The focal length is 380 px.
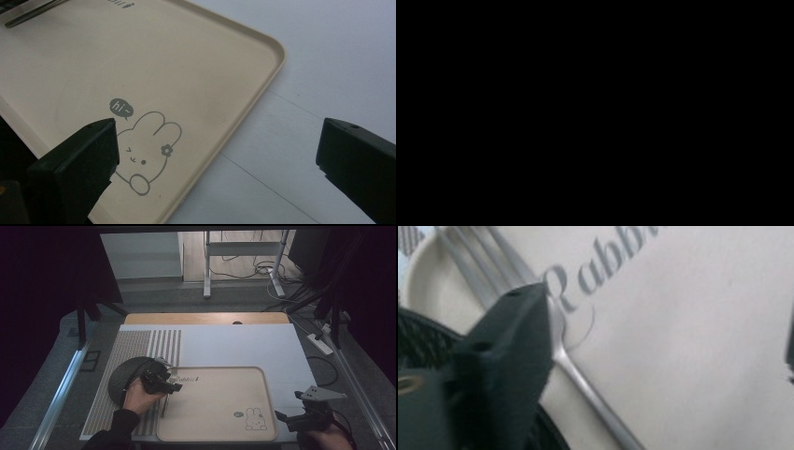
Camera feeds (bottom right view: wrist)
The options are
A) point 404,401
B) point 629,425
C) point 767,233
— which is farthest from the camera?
point 767,233

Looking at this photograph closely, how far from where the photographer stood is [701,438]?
148 millimetres

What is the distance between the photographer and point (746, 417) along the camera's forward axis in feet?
0.495

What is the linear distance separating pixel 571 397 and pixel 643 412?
0.097 feet

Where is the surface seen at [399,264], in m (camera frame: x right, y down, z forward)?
(-0.078, -0.029, 0.162)

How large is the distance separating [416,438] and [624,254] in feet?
0.397

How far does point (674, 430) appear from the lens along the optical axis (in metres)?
0.149

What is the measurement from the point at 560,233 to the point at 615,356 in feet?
0.192

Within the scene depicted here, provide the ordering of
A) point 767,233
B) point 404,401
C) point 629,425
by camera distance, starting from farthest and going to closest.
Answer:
point 767,233 → point 629,425 → point 404,401

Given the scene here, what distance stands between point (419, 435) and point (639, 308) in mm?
110

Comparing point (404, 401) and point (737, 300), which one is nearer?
point (404, 401)

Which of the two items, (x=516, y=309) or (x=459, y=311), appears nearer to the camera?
(x=516, y=309)

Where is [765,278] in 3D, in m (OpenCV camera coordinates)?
(0.079, -0.028, 0.166)

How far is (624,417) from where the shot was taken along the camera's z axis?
0.489ft

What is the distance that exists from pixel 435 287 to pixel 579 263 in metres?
0.057

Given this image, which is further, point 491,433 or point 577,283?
point 577,283

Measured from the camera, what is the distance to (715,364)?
15.6 cm

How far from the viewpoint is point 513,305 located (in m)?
0.096

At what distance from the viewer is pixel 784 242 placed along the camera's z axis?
0.171 metres

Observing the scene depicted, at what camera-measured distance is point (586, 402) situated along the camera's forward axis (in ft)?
0.492

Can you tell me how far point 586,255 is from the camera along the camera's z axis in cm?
16.4

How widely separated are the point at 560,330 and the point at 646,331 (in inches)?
1.41

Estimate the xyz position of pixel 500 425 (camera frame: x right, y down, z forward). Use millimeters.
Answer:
(-20, 18, 81)
